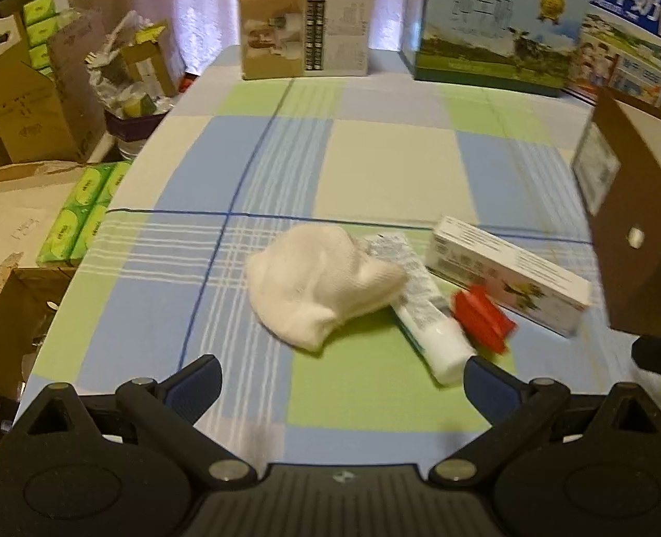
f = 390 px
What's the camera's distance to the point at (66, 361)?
Approx. 8.7 inches
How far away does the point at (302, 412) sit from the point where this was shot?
Approx. 8.4 inches
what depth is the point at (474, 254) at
Approx. 9.9 inches
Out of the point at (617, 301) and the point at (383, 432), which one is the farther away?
The point at (617, 301)
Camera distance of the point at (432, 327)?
Approx. 8.8 inches
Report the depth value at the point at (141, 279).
Approx. 10.7 inches
